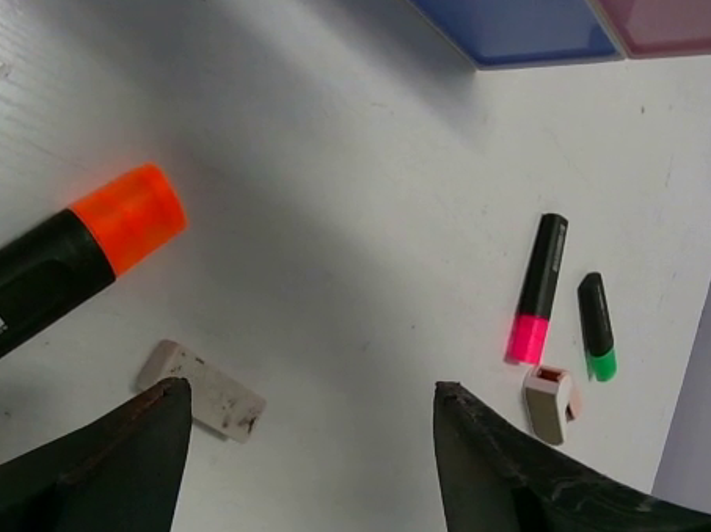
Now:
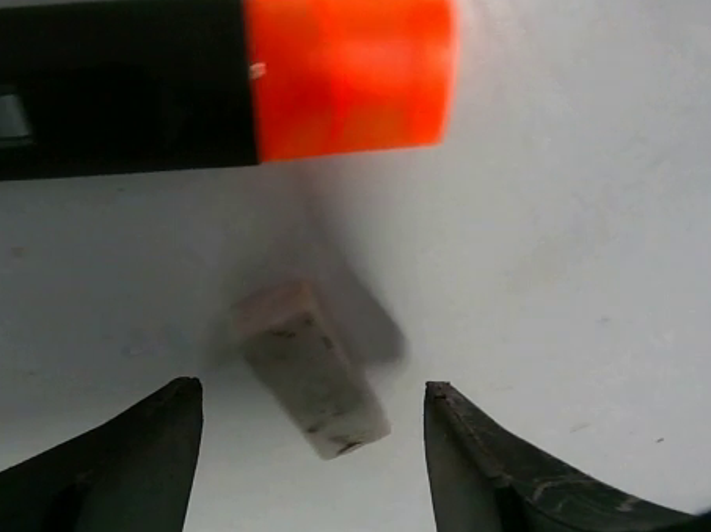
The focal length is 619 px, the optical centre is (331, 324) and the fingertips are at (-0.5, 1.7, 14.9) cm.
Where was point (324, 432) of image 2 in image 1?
[232, 422]
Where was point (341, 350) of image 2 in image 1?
[210, 363]
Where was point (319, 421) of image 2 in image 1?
[225, 416]
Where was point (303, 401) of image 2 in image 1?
[209, 407]
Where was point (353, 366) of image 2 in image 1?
[221, 371]
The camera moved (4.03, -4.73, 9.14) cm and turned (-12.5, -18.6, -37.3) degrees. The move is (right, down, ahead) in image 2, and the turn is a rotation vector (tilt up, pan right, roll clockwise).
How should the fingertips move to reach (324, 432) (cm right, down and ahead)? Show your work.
In image 1: (232, 422)
Lens distortion: small
Without the rotation = (232, 422) rotated by (12.5, 18.6, 37.3) degrees = (425, 279)
Disparity in y = 279 - 432 = -153 px
Pixels from centre = 279 - 324 = -45 px
Depth = (focal length · move down - pixels from centre · move ahead) / disparity = (619 · (-4.73) - (-45) · 9.14) / (-153) = (-2927.87 - (-411.3)) / (-153) = -2516.57 / (-153) = 16.4 cm
Right of the camera = (x - centre x) · depth / focal length = (324 - 331) · 16.4 / 619 = -0.2 cm
Down from the camera = (y - centre y) · depth / focal length = (432 - 324) · 16.4 / 619 = 2.9 cm
From the fingertips = (right, down, depth) - fingertips = (-0.2, 2.9, 16.4) - (-0.5, 1.7, 14.9) = (0.3, 1.2, 1.5) cm
If I closed now, would that point be between the fingertips? no
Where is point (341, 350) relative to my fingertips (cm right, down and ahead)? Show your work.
In image 1: (210, 363)
Lens distortion: small
Without the rotation = (210, 363) rotated by (12.5, 18.6, 37.3) degrees = (444, 218)
Disparity in y = 218 - 350 = -132 px
Pixels from centre = 218 - 324 = -106 px
Depth = (focal length · move down - pixels from centre · move ahead) / disparity = (619 · (-4.73) - (-106) · 9.14) / (-132) = (-2927.87 - (-968.84)) / (-132) = -1959.03 / (-132) = 14.8 cm
Right of the camera = (x - centre x) · depth / focal length = (341 - 331) · 14.8 / 619 = 0.2 cm
Down from the camera = (y - centre y) · depth / focal length = (350 - 324) · 14.8 / 619 = 0.6 cm
From the fingertips = (right, down, depth) - fingertips = (0.2, 0.6, 14.8) - (-0.5, 1.7, 14.9) = (0.7, -1.1, -0.1) cm
If I closed now, would that point be between the fingertips? maybe
